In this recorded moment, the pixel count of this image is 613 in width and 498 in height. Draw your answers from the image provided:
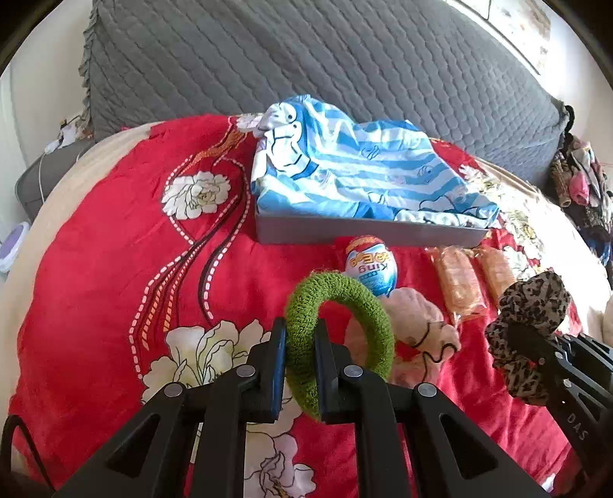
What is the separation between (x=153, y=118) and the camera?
0.468 meters

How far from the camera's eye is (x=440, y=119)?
604 millimetres

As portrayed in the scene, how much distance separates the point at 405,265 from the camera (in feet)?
0.785

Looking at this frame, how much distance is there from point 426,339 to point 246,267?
0.165 metres

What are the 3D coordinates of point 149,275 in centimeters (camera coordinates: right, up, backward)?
(-14.4, -2.3, -18.3)

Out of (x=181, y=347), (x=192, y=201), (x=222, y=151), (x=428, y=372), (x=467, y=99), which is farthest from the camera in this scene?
(x=467, y=99)

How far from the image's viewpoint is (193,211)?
0.245 metres

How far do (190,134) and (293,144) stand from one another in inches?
8.22

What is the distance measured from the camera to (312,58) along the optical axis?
0.460 meters

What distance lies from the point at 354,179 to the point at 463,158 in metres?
0.378

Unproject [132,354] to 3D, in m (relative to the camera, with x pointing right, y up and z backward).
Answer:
(-0.134, -0.079, -0.134)

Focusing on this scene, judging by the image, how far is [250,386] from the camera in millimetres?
71

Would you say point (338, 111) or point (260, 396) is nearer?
point (260, 396)

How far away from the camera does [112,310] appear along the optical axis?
0.151m

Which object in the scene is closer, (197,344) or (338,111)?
(197,344)

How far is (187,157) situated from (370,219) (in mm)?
275

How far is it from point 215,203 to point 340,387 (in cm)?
24.6

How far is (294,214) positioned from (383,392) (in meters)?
0.175

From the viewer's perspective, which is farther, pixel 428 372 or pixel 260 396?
pixel 428 372

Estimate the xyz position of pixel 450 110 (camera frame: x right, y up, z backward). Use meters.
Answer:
(0.474, 0.467, -0.582)

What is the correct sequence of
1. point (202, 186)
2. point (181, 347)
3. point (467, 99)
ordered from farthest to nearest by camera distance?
point (467, 99), point (202, 186), point (181, 347)

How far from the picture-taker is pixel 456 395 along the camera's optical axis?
149 millimetres

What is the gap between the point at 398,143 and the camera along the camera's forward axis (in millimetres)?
365
